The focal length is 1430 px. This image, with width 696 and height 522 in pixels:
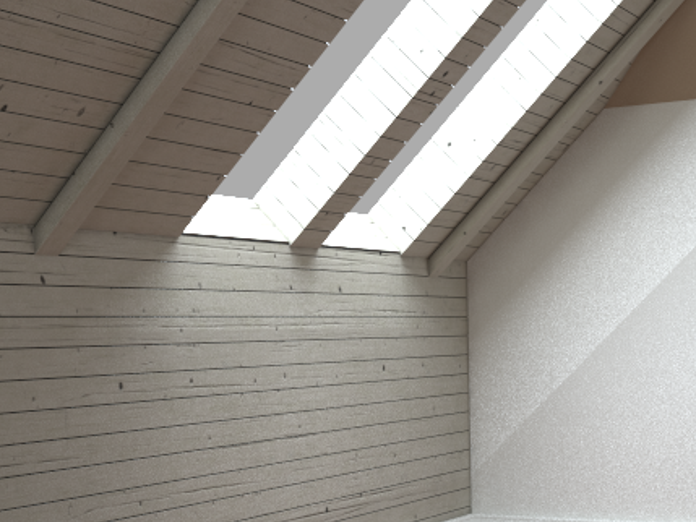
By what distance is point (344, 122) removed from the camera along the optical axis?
3.58 meters

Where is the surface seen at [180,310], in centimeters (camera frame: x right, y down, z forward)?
(-38, 11, 321)

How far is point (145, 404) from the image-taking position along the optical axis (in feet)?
10.1

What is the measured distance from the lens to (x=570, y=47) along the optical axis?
3.98 meters

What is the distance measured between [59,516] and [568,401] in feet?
6.82

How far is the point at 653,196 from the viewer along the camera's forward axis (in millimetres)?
4354

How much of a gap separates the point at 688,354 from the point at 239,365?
1.54m

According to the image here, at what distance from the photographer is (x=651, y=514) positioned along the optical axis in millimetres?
4312

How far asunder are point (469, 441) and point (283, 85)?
6.24ft

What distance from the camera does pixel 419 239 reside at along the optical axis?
4.21 metres

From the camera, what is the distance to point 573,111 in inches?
164

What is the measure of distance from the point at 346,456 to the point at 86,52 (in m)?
1.68

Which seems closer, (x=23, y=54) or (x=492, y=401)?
(x=23, y=54)

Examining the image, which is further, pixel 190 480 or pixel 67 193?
pixel 190 480

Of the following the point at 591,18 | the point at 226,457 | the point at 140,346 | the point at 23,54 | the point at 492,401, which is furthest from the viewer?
the point at 492,401

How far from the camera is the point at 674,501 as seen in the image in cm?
428

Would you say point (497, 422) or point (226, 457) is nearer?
point (226, 457)

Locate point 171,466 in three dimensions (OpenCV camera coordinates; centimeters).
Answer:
(-39, 46, 315)

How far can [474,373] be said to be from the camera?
461cm

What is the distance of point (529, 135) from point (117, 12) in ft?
6.35

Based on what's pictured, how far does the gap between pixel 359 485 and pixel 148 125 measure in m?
1.54

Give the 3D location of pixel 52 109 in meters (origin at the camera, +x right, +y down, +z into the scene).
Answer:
(-0.53, -0.27, 2.56)

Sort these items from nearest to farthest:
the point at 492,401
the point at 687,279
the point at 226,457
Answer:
the point at 226,457
the point at 687,279
the point at 492,401
